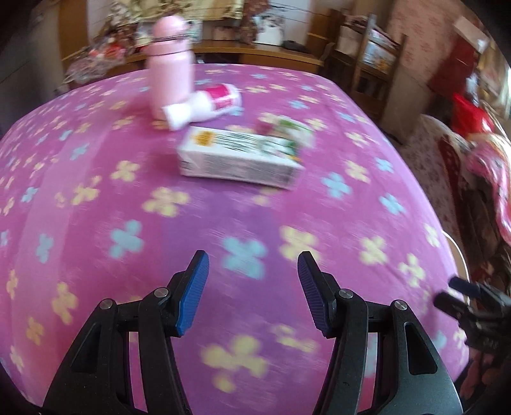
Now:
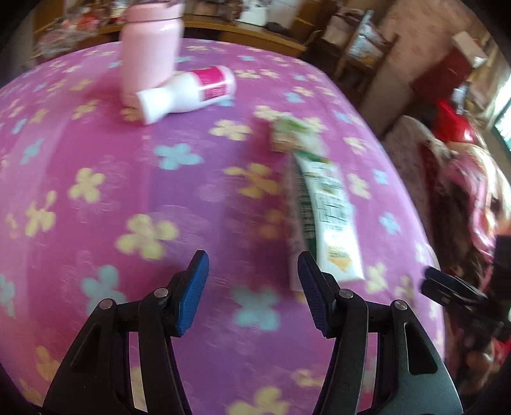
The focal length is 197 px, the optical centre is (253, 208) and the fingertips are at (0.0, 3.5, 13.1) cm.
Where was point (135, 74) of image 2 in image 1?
[160, 94]
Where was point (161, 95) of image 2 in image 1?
[182, 109]
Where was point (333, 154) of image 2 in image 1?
[330, 146]
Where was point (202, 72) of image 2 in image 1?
[212, 90]
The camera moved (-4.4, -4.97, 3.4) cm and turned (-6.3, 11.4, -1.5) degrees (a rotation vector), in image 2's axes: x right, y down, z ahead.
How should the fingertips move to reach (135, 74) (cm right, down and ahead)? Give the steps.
Match in image 1: (160, 94)
Lens distortion: too large to triangulate
Estimated depth ≈ 14.3 cm
Right of the camera ≈ -12.4 cm
Down from the camera ≈ -14.1 cm
Offset = (right, down, depth) − fingertips = (-12.4, -14.1, 14.3) − (0.0, 3.5, 13.1) = (-12.4, -17.6, 1.2) cm
Between the fingers? no
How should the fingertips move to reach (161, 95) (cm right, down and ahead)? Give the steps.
Match in image 1: (182, 109)
Lens distortion: too large to triangulate
Estimated depth ≈ 15.7 cm
Right of the camera ≈ -9.1 cm
Down from the camera ≈ -11.2 cm
Offset = (right, down, depth) − fingertips = (-9.1, -11.2, 15.7) − (0.0, 3.5, 13.1) = (-9.1, -14.7, 2.6) cm
Between the fingers? no
